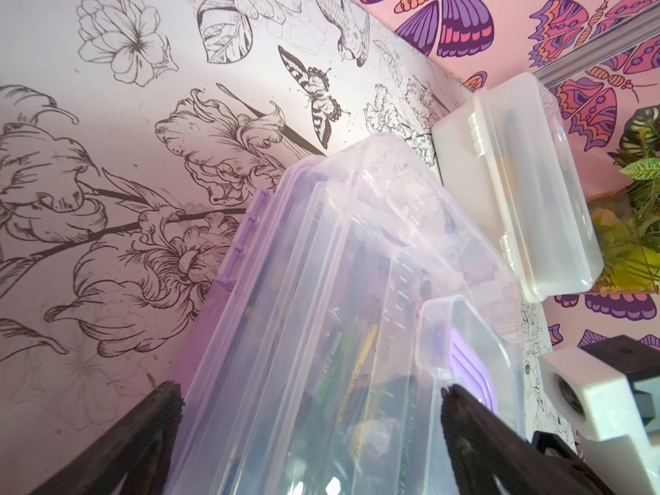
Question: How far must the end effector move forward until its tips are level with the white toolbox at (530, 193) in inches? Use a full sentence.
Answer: The forward distance from the fingertips along the gripper's pointing direction to the white toolbox is 10.4 inches.

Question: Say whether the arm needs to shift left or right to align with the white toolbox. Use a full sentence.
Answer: Compared with the jaws, the white toolbox is off to the right.

